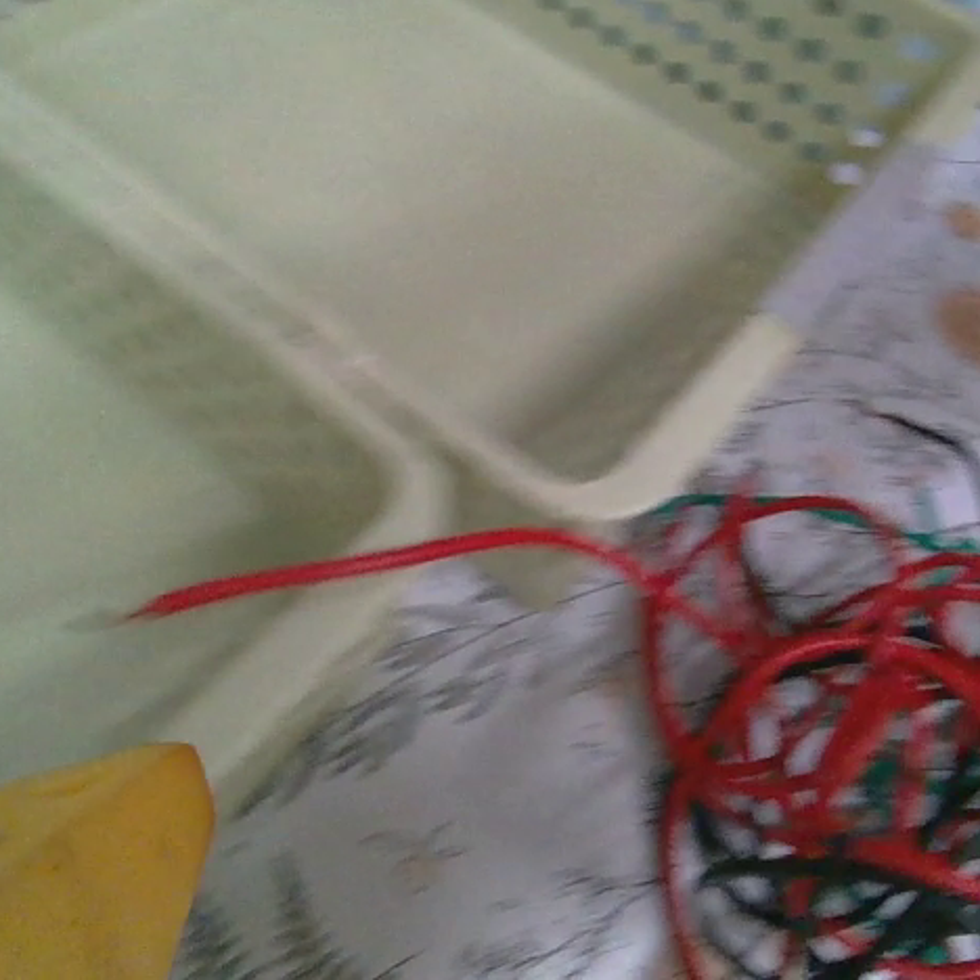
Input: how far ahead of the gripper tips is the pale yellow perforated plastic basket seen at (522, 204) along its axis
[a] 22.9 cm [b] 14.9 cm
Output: a
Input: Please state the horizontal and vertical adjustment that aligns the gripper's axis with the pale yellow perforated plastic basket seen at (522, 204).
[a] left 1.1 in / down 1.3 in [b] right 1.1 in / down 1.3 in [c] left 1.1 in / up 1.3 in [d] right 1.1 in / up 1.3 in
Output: c
